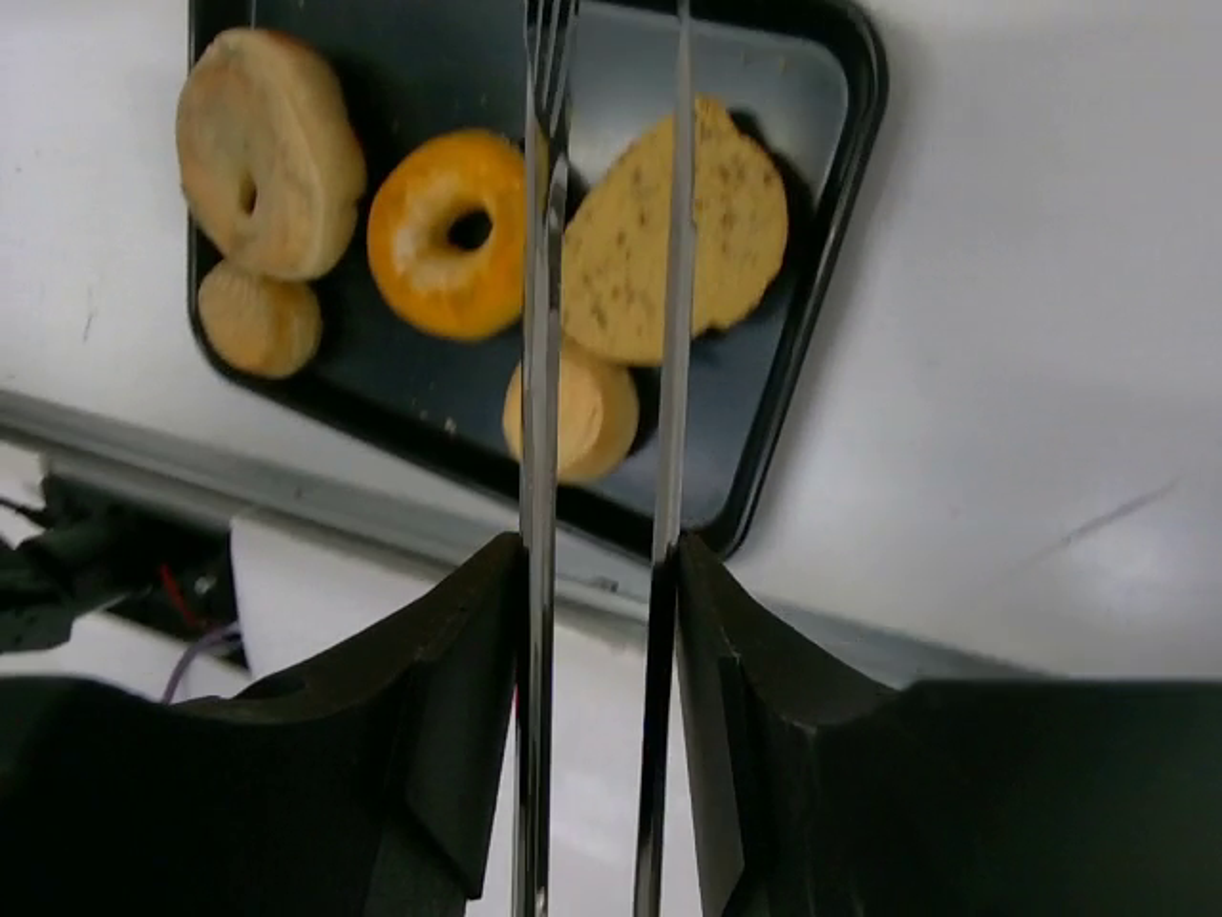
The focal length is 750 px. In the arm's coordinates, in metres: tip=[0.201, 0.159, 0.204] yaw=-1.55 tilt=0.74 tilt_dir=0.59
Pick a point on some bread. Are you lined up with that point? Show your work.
Bread: at (270, 151)
Spot straight below the gripper: (815, 391)
Error right in the image ~ -0.238 m
Error up in the image ~ 0.100 m
Image right, in the arm's axes = (cos(yaw), sin(yaw)) = (cos(-1.55), sin(-1.55)) = (0.021, -1.000)
Image up, in the arm's axes = (-sin(yaw), cos(yaw)) = (1.000, 0.021)
Move = error right * image right + error up * image up = -0.238 * (0.021, -1.000) + 0.100 * (1.000, 0.021) = (0.095, 0.240) m
New position = tip + move = (0.201, 0.159) + (0.095, 0.240) = (0.296, 0.399) m
Distance to move = sqrt(0.095**2 + 0.240**2) = 0.258 m
Lined up (within 0.02 m)? 0.258 >= 0.02, so no
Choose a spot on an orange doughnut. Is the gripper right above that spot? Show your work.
Orange doughnut: at (461, 295)
Spot straight below the gripper: (815, 391)
Error right in the image ~ -0.146 m
Error up in the image ~ 0.037 m
Image right, in the arm's axes = (cos(yaw), sin(yaw)) = (cos(-1.55), sin(-1.55)) = (0.021, -1.000)
Image up, in the arm's axes = (-sin(yaw), cos(yaw)) = (1.000, 0.021)
Move = error right * image right + error up * image up = -0.146 * (0.021, -1.000) + 0.037 * (1.000, 0.021) = (0.034, 0.147) m
New position = tip + move = (0.201, 0.159) + (0.034, 0.147) = (0.235, 0.306) m
Distance to move = sqrt(0.034**2 + 0.147**2) = 0.151 m
Lined up (within 0.02 m)? 0.151 >= 0.02, so no
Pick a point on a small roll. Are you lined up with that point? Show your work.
Small roll: at (260, 323)
Spot straight below the gripper: (815, 391)
Error right in the image ~ -0.276 m
Error up in the image ~ 0.020 m
Image right, in the arm's axes = (cos(yaw), sin(yaw)) = (cos(-1.55), sin(-1.55)) = (0.021, -1.000)
Image up, in the arm's axes = (-sin(yaw), cos(yaw)) = (1.000, 0.021)
Move = error right * image right + error up * image up = -0.276 * (0.021, -1.000) + 0.020 * (1.000, 0.021) = (0.014, 0.276) m
New position = tip + move = (0.201, 0.159) + (0.014, 0.276) = (0.215, 0.435) m
Distance to move = sqrt(0.014**2 + 0.276**2) = 0.276 m
Lined up (within 0.02 m)? 0.276 >= 0.02, so no
